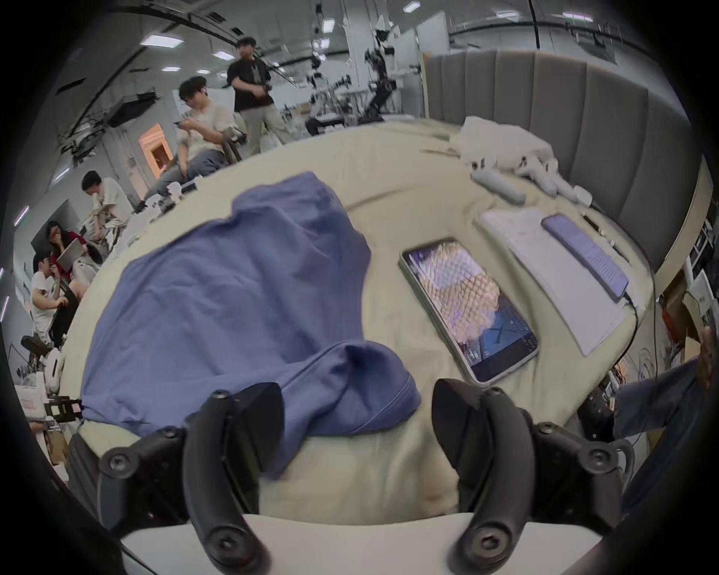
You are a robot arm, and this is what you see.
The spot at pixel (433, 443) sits 109 millimeters from the camera.
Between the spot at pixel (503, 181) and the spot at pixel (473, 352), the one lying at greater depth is the spot at pixel (503, 181).
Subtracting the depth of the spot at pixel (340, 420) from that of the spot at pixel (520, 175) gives 218 millimeters.
